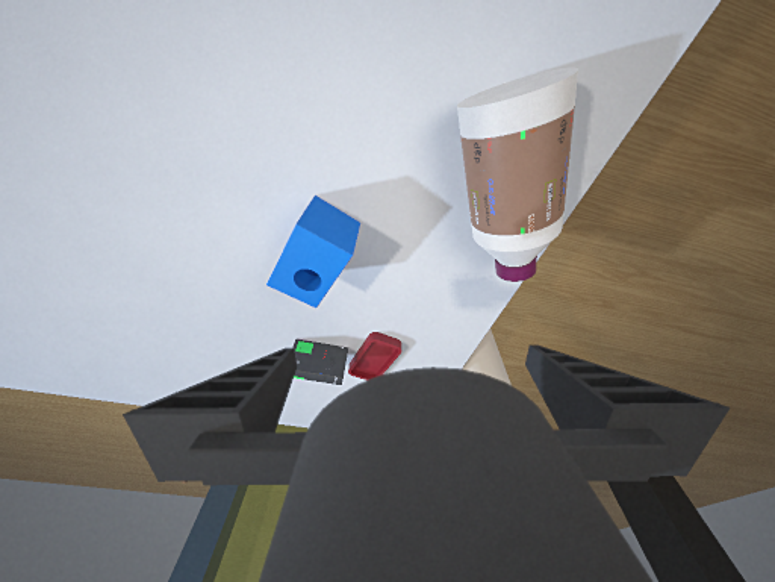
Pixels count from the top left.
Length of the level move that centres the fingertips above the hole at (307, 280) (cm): 7.6 cm
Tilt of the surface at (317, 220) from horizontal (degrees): 90 deg
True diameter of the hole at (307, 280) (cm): 2.1 cm
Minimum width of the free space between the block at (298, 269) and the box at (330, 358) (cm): 10.7 cm
